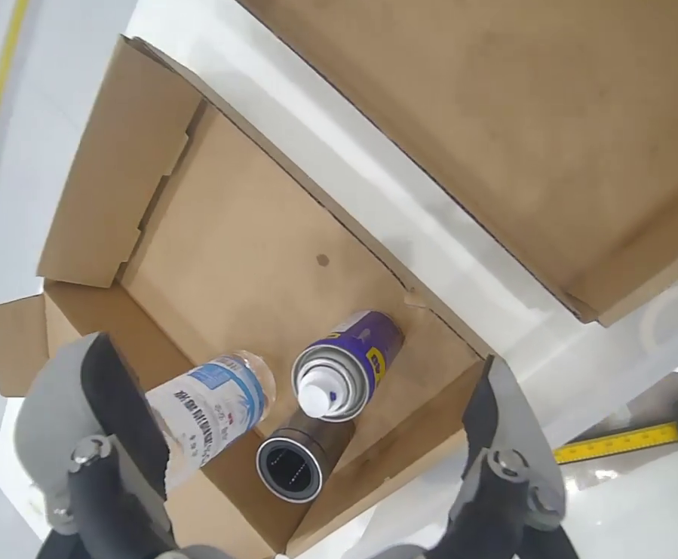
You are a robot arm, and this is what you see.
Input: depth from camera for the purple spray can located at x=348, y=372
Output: Somewhere near 173 millimeters.
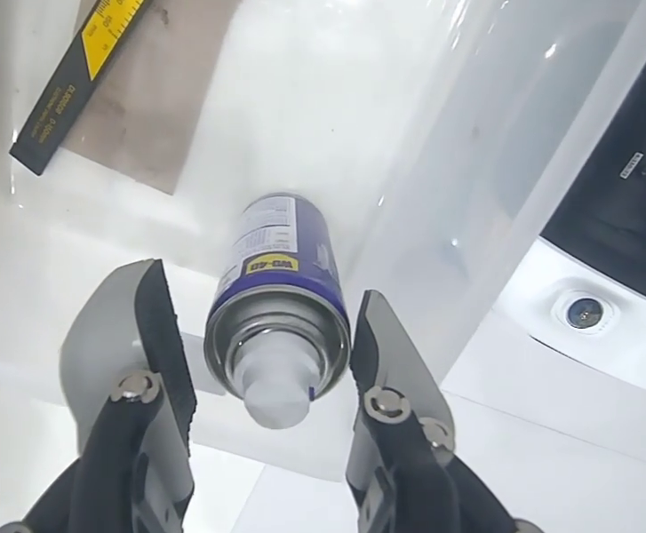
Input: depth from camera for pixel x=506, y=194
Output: Somewhere near 124 millimeters.
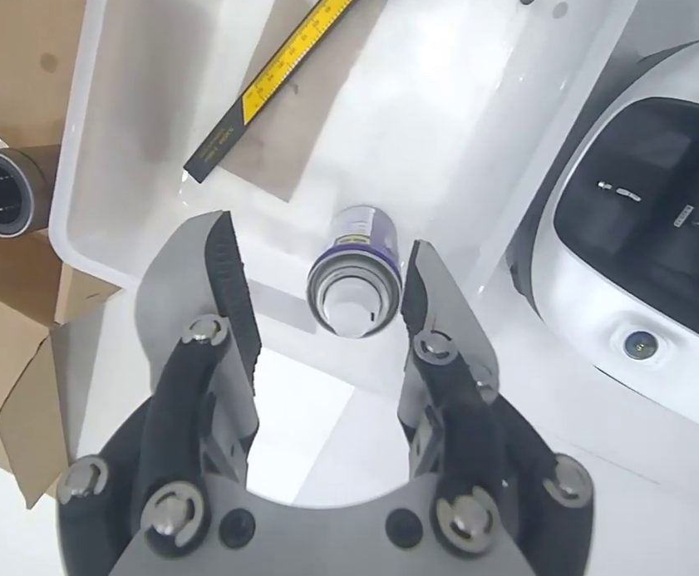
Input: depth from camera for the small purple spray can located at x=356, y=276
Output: Somewhere near 165 millimeters.
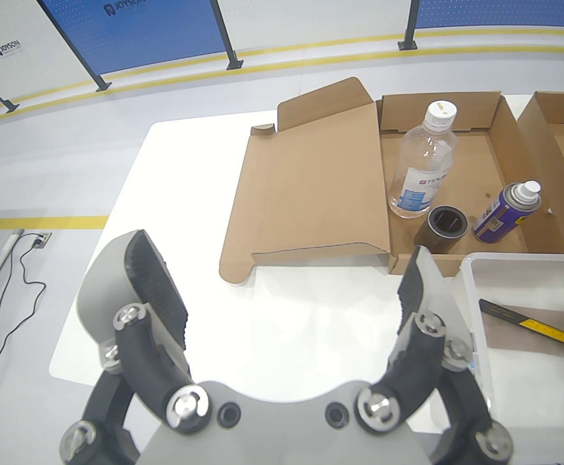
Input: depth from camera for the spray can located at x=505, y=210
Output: Somewhere near 311 millimeters.
